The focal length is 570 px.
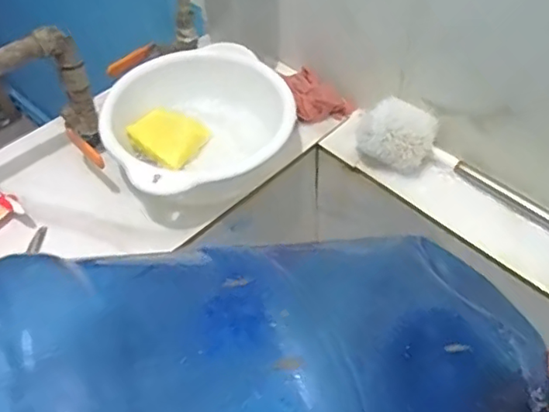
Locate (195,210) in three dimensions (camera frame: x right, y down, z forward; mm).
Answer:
(-89, 5, 640)

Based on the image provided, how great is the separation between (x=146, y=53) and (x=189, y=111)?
0.284 ft

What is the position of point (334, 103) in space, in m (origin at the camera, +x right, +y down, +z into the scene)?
(0.075, -0.128, 0.717)

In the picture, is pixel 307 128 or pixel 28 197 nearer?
pixel 28 197

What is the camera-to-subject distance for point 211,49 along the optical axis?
0.676 metres

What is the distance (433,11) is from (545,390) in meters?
0.372

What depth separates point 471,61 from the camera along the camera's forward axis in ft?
1.897

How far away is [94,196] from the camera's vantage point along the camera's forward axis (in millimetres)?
645

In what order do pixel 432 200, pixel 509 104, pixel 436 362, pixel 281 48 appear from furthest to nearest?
pixel 281 48 > pixel 432 200 > pixel 509 104 > pixel 436 362

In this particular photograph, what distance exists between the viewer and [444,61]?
1.949 ft

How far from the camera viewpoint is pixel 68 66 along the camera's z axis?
59.2cm

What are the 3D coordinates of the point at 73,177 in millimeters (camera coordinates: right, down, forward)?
(-232, -33, 660)

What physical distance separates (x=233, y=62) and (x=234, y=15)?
11.4 centimetres

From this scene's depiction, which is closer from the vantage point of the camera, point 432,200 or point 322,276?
point 322,276

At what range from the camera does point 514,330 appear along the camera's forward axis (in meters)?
0.401

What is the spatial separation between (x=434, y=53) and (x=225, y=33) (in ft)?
0.975

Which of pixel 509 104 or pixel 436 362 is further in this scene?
pixel 509 104

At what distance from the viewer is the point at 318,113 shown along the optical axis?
28.11 inches

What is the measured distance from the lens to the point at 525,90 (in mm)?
569

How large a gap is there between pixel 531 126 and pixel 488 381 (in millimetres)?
315

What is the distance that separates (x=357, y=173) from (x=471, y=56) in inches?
7.05

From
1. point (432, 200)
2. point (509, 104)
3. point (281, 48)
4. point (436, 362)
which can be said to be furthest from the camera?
point (281, 48)

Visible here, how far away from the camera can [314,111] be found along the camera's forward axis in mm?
712
